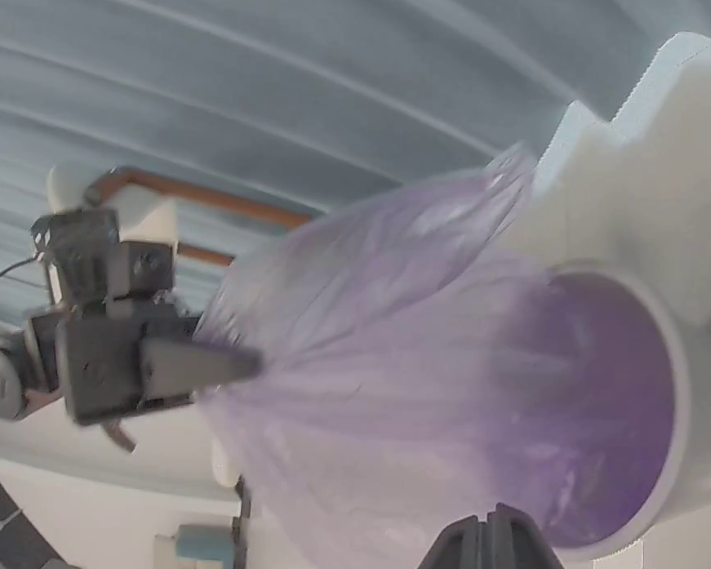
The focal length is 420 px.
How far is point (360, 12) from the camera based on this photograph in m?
0.570

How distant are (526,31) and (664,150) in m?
0.260

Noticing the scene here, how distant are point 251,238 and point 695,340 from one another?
39.73 inches

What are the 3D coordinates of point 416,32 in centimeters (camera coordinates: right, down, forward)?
(7.1, -38.0, 58.6)

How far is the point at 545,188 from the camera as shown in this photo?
2.418 ft

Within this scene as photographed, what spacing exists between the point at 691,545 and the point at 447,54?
29.24 inches

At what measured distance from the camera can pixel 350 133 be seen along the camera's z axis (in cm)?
77.6

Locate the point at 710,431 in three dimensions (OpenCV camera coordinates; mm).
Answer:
(206, 90, 182)

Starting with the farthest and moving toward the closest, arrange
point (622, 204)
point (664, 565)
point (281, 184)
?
point (281, 184)
point (622, 204)
point (664, 565)

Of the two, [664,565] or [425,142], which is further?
[425,142]

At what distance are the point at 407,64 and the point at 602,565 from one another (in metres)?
0.761

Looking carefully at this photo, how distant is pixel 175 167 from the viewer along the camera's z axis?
0.903m

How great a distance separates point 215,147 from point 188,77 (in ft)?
0.603

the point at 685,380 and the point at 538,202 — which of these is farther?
the point at 538,202

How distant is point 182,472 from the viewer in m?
3.713

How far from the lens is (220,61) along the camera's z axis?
69.0 centimetres

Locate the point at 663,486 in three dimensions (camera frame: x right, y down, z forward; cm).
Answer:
(15.9, 11.2, 17.1)

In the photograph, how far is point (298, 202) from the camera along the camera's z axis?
38.45 inches

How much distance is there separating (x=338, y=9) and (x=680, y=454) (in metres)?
0.664

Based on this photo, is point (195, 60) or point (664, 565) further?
point (195, 60)

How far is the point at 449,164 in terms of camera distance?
0.815 m

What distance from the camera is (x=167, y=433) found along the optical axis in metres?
3.752

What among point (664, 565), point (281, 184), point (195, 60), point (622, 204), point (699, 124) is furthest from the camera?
point (281, 184)
